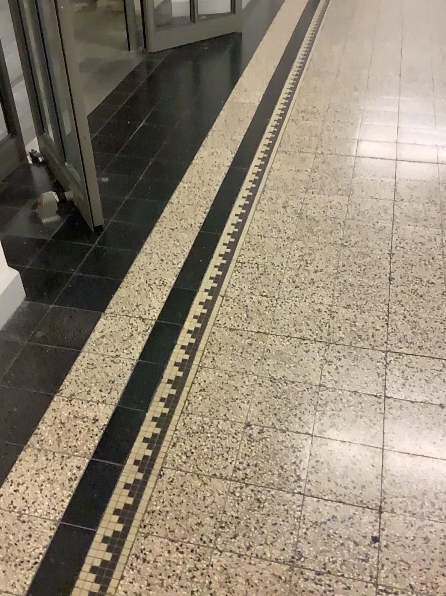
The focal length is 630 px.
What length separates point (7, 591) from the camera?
1.51m

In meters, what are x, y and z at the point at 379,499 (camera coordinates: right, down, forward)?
(0.42, 0.54, 1.69)

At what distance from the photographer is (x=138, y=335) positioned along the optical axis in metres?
2.20

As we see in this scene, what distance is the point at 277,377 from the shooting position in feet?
6.69

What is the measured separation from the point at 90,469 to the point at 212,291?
86 centimetres

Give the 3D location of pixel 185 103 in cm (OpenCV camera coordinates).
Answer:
(-22, -117, 378)

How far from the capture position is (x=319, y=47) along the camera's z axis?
455 centimetres

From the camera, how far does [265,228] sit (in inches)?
107

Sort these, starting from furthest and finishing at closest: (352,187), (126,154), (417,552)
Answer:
(126,154)
(352,187)
(417,552)

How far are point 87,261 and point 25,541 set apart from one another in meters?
1.20

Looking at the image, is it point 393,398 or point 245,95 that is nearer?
point 393,398

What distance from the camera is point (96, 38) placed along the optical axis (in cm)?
476

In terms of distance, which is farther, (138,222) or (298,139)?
(298,139)

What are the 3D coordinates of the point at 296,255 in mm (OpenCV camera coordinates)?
(296, -172, 2555)

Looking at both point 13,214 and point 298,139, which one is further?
point 298,139

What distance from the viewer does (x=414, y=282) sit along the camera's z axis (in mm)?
2416

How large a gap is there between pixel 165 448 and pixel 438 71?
11.2ft

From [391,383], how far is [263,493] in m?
0.58

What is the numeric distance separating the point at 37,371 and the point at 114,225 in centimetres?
88

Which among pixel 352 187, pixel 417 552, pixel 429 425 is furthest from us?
pixel 352 187

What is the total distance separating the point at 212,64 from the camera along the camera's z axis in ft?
14.2

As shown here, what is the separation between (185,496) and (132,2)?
3619 mm

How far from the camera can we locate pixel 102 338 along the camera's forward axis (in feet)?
7.18
